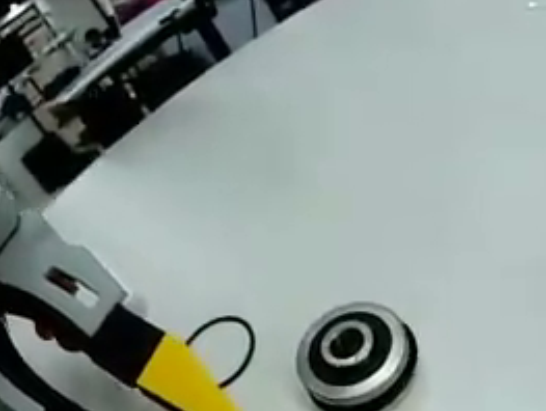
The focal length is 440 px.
<question>I need the actual distance from the point at [206, 270] to the point at [430, 339], not the on-screen one. Give it in centimeters.</question>
<answer>14.1</answer>
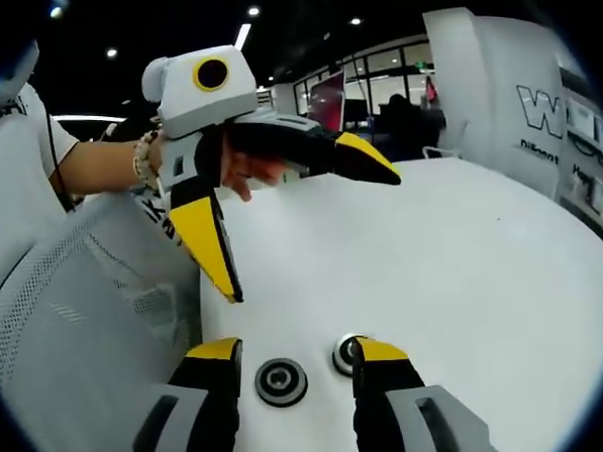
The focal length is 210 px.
<question>I need the actual distance from the point at [448, 172] to the point at [471, 154], not the on-screen one. Give it in centimeters.</question>
<answer>128.6</answer>
